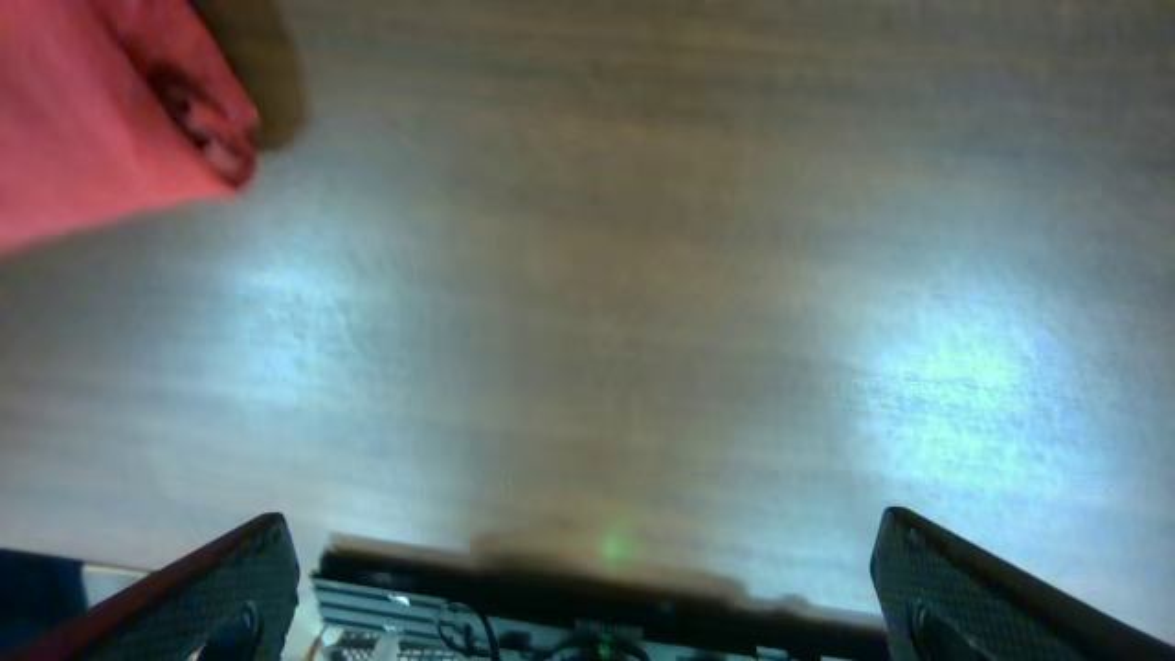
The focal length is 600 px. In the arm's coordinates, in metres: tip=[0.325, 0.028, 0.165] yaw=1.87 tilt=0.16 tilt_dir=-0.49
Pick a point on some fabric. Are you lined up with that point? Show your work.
Fabric: pixel (129, 112)
Spot straight below the gripper: (638, 185)
Gap right in the image ≈ -0.172 m
Gap up in the image ≈ 0.032 m
Image right, in the arm's axes = (cos(yaw), sin(yaw)) = (cos(1.87), sin(1.87)) = (-0.295, 0.956)
Image up, in the arm's axes = (-sin(yaw), cos(yaw)) = (-0.956, -0.295)
Move = gap right × image right + gap up × image up = -0.172 × (-0.295, 0.956) + 0.032 × (-0.956, -0.295) = (0.020, -0.174) m
Target = tip + move = (0.325, 0.028) + (0.020, -0.174) = (0.345, -0.146) m
Length of the move = √(0.020² + (-0.174)²) = 0.175 m
Lined up (within 0.02 m)? 0.175 ≥ 0.02, so no
